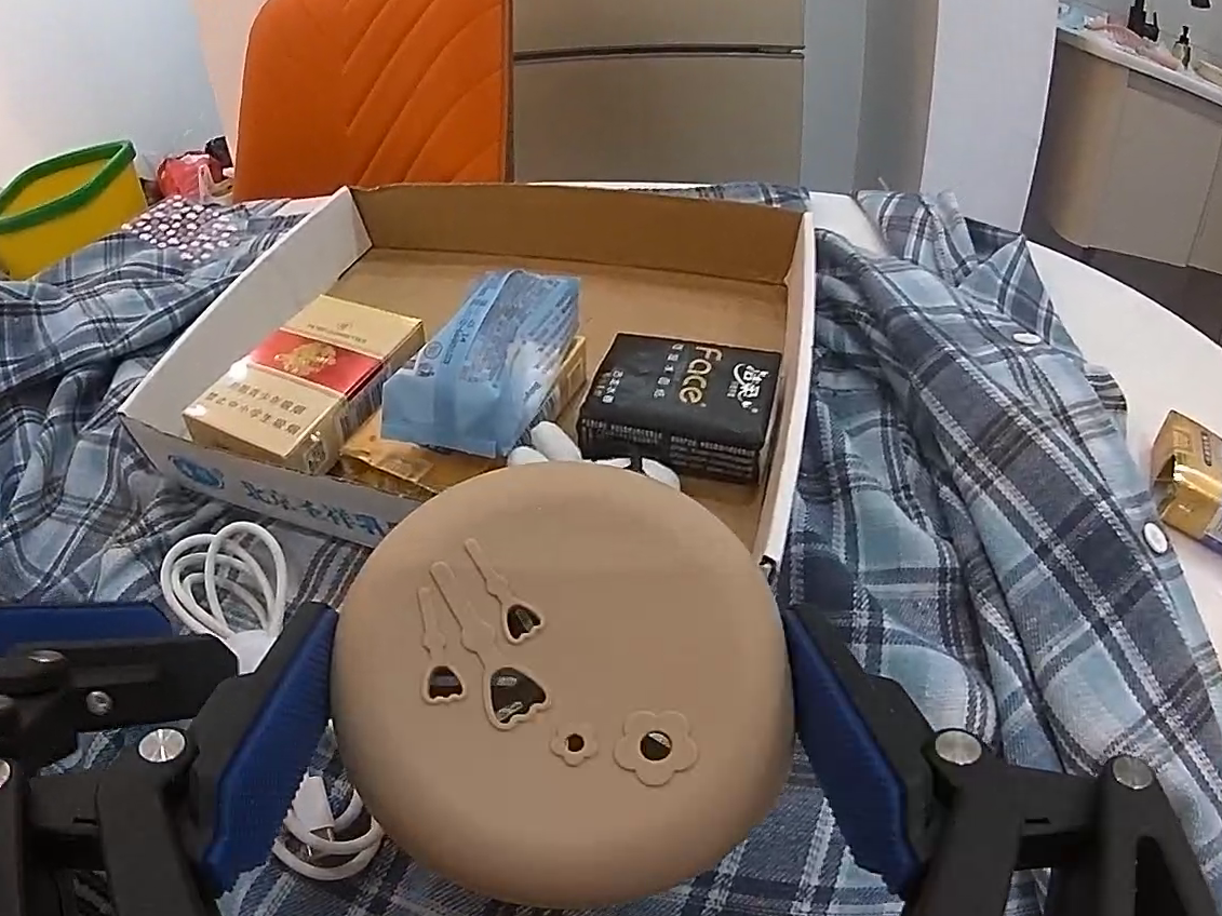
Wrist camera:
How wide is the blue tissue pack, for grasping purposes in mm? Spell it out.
thirty-nine millimetres
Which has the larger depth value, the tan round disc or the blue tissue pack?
the blue tissue pack
